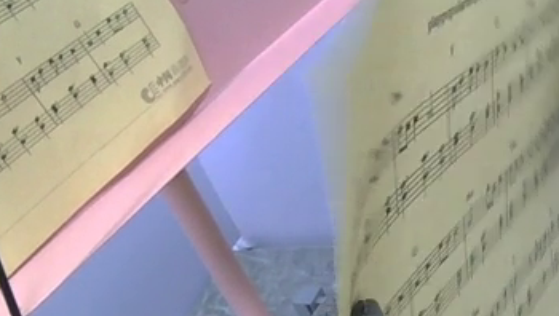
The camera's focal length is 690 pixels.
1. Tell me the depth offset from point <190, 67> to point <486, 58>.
-14.2 centimeters
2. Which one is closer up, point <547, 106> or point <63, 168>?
Point <547, 106>
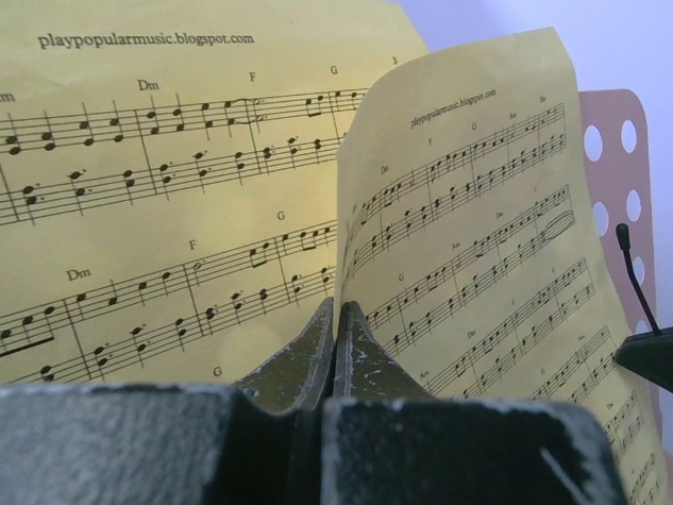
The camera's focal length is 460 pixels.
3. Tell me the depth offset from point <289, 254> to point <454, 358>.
3.9 centimeters
